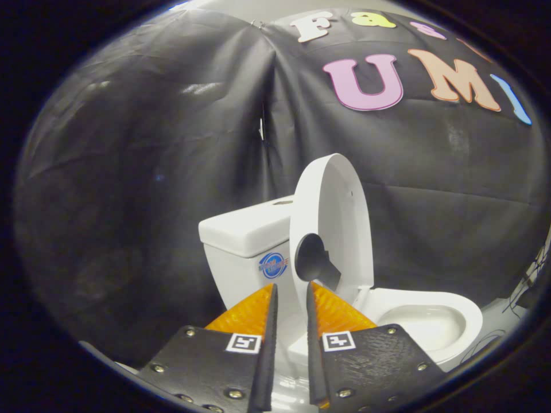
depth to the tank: 212 mm
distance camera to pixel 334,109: 674 mm
